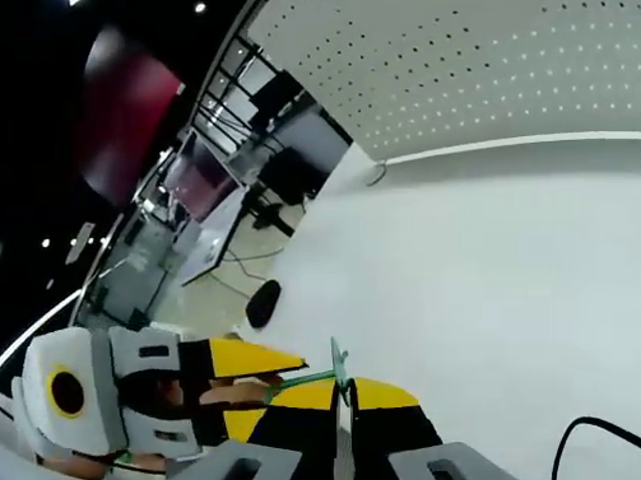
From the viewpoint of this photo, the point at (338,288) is 39.1cm away.
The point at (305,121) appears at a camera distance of 211.4cm.
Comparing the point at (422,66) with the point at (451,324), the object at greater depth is the point at (422,66).
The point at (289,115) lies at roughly 242.5cm from the camera.
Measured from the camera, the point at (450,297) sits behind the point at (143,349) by 12.5cm.
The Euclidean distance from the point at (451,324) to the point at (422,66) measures 31.9cm.
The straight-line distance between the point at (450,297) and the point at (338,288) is 17.7cm.
